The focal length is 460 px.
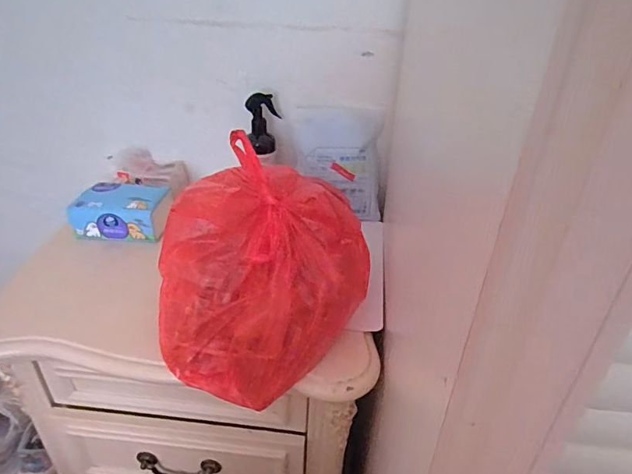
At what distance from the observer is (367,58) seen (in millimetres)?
740

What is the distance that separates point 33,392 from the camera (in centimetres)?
65.2

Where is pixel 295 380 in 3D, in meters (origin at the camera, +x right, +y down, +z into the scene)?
(-0.023, 0.163, 0.525)

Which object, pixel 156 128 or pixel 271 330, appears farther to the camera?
pixel 156 128

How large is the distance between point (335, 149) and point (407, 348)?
34.5cm

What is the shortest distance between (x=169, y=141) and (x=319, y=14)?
351 mm

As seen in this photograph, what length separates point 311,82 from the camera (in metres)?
0.766

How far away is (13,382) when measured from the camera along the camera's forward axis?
0.639 metres

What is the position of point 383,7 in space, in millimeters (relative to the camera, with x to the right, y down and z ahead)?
(105, -356, 706)

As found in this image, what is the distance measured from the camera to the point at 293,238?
0.533 metres

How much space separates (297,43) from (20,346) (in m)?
0.588

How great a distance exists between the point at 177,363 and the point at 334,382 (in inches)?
7.08

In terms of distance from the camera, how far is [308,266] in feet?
1.710

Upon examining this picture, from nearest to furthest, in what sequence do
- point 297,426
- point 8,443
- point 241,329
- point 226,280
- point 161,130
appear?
point 241,329 → point 226,280 → point 297,426 → point 161,130 → point 8,443

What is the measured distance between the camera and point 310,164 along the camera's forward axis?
2.524 feet

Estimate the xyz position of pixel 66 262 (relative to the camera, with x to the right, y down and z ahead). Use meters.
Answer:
(-0.389, 0.040, 0.721)

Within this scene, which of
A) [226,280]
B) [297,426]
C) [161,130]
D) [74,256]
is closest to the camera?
[226,280]

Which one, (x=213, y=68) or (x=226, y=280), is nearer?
(x=226, y=280)

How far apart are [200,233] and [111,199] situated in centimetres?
25.9

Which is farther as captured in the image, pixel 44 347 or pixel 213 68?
pixel 213 68

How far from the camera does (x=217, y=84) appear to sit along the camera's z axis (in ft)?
2.557

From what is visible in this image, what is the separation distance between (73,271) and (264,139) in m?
0.370

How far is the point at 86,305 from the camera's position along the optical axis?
70.5cm
